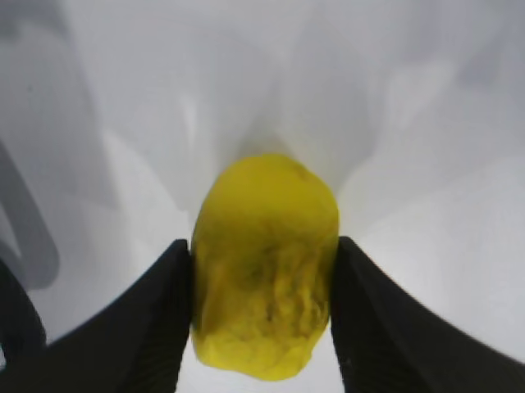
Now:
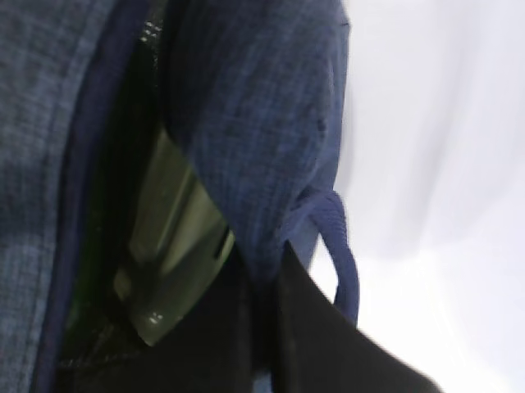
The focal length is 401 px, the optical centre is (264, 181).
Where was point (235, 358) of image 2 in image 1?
on the gripper
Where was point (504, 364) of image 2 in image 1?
out of view
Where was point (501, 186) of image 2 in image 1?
out of view
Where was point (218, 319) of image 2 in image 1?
on the gripper
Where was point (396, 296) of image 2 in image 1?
out of view
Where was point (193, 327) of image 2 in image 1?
on the gripper
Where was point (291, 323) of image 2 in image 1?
on the gripper
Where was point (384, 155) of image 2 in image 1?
out of view
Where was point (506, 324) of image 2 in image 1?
out of view
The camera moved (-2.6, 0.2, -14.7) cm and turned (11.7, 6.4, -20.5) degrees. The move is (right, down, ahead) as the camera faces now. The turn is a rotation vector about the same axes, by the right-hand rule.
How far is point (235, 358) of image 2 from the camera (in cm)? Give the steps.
In image 1: it moves with the camera, so can't triangulate
Depth ≈ 6.5 cm
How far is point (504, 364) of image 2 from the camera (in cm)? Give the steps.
In image 1: out of view, so can't triangulate
Depth ≈ 27.5 cm
